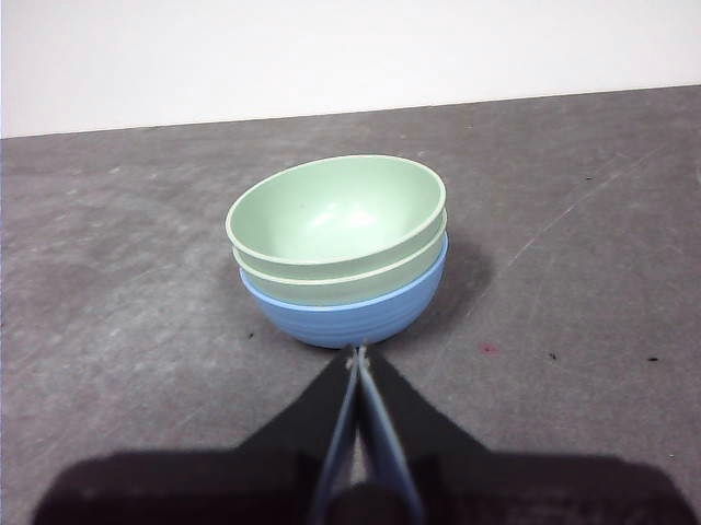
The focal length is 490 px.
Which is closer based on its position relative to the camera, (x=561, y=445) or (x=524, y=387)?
(x=561, y=445)

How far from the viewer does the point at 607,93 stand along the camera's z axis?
67.9 centimetres

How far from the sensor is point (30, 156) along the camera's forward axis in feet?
2.63

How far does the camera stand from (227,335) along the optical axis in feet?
1.14

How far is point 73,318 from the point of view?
38.9 centimetres

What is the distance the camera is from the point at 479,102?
73.0cm

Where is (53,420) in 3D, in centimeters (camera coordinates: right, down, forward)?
(-18.6, 9.7, 30.0)

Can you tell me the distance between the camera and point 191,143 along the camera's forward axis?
0.74m

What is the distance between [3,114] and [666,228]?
1.04 metres

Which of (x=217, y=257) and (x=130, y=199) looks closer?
(x=217, y=257)

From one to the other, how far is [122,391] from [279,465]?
0.986ft

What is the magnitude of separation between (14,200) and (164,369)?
0.47m

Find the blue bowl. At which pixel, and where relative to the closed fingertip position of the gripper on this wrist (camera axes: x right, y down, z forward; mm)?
(352, 311), offset (-4, 2, 135)

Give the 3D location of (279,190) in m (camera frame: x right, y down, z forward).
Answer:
(-0.056, -0.050, 0.350)

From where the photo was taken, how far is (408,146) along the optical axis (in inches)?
24.28

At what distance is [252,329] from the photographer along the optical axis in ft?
1.15

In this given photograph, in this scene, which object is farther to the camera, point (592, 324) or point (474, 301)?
point (474, 301)

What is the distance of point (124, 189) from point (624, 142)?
1.917 ft
